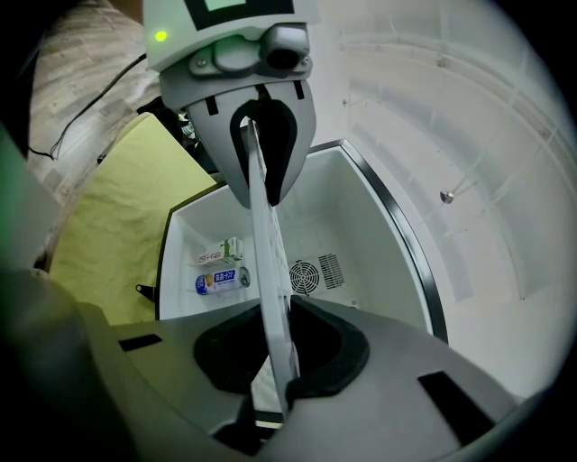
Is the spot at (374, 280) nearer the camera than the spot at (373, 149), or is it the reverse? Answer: The spot at (374, 280).
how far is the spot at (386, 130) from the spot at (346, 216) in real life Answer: About 133.8 in.
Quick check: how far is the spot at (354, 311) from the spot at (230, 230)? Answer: About 14.5 in.
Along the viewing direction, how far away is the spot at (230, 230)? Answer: About 14.7 in.
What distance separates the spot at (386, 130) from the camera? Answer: About 84.8 in.
